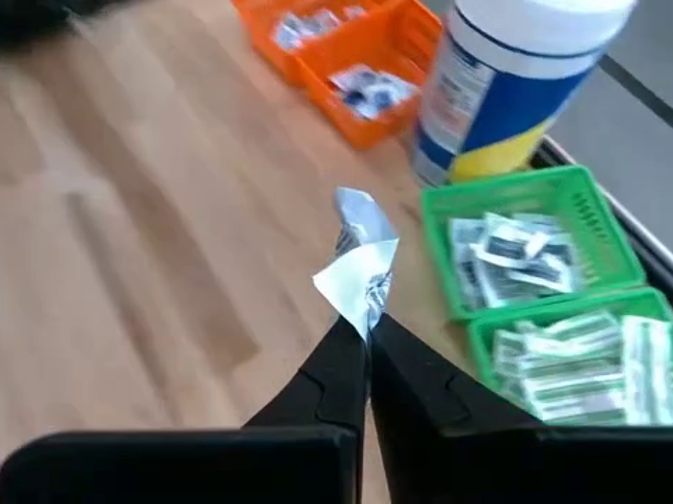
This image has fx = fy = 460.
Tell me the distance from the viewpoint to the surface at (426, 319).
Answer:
approximately 15.3in
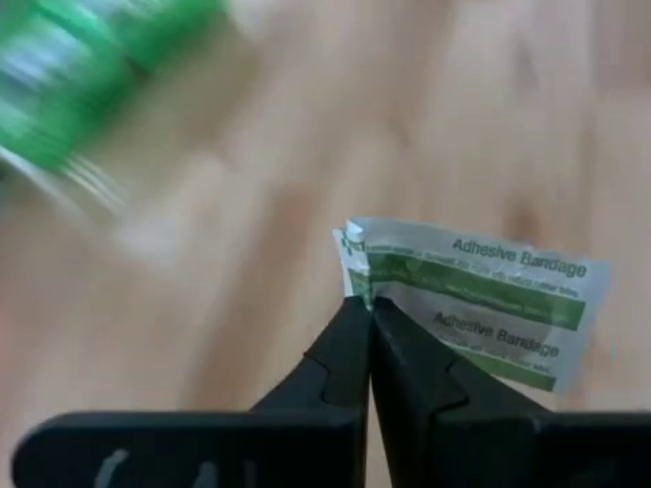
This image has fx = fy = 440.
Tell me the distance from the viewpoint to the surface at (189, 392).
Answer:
approximately 8.9in
